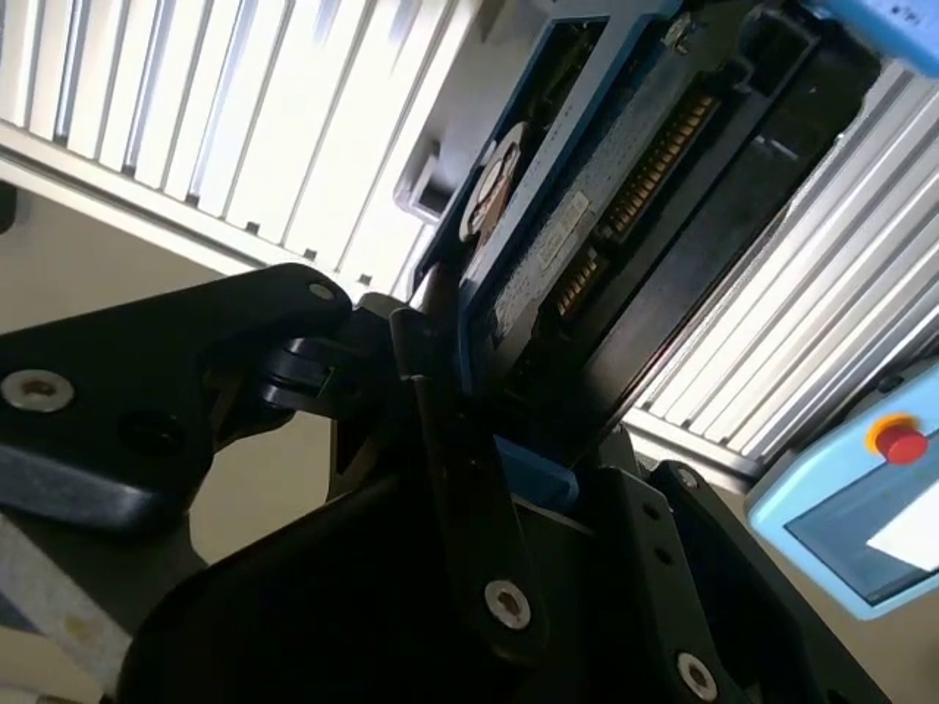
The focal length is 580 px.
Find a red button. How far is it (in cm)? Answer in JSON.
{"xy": [901, 443], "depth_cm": 40.8}
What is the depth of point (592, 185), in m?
0.106
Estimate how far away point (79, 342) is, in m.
0.070
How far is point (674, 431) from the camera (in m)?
0.472
